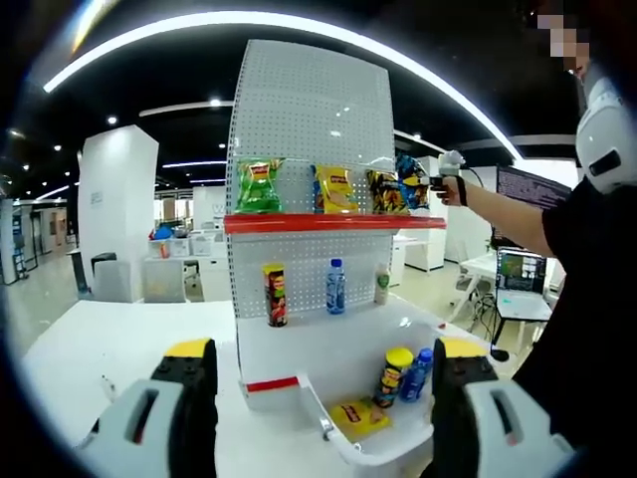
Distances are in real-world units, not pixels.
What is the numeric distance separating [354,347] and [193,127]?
393.0 cm

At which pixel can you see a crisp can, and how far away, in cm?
(274, 293), 63.5 cm

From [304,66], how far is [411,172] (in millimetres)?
648

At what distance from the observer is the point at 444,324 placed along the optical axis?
637mm

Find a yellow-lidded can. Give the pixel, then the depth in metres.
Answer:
[391, 375], 0.428 metres

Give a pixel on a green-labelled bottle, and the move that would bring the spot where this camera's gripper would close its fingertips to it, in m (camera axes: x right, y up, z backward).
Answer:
[382, 284], offset (0.239, -0.126, -0.706)

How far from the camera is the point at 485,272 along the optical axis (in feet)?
5.87

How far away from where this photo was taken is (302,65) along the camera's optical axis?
0.66 meters

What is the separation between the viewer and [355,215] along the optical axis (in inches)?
20.23

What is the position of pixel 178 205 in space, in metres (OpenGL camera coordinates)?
(-4.250, 1.035, -4.926)

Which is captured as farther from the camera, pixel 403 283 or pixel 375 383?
pixel 403 283

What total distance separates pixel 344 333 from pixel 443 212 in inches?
177.99

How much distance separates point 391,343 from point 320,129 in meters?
0.78

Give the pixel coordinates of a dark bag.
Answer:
(383,191)

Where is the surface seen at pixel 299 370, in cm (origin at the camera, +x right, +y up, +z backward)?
(-5.7, -28.3, -39.2)

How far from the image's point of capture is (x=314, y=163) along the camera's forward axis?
74.8 centimetres

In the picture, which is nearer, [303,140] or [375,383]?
[375,383]

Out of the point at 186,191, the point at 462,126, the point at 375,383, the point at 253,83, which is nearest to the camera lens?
the point at 375,383

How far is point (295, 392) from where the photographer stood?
0.42 meters

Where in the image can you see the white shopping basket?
(322, 430)

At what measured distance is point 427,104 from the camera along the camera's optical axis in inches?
91.06

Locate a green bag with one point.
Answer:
[257,185]

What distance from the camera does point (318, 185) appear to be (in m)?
0.71
